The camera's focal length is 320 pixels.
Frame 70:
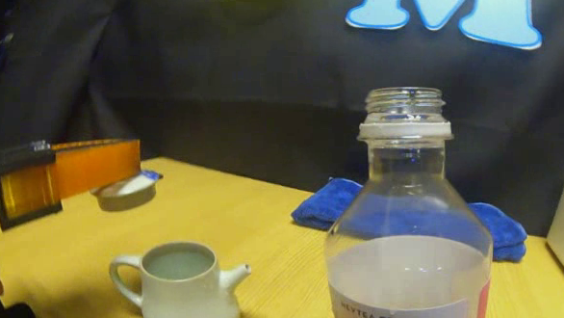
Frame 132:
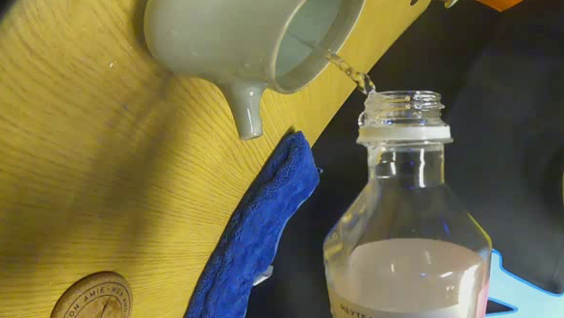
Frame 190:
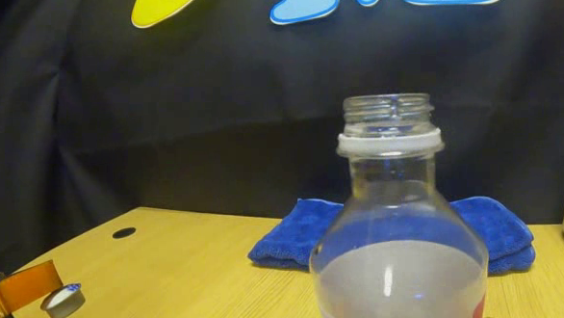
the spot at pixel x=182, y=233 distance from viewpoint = 21.6in
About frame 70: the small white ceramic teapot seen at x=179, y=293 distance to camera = 7.1in
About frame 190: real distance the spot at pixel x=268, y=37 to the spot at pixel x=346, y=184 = 11.9in
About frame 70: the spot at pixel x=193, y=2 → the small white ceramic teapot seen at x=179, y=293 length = 29.1in
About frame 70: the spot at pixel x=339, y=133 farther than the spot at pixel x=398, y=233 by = 18.5in
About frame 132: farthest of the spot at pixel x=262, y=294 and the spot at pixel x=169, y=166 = The spot at pixel x=262, y=294
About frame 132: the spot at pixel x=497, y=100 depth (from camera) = 18.8in
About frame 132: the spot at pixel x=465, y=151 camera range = 18.6in
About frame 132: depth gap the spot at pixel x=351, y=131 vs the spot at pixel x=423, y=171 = 17.2in
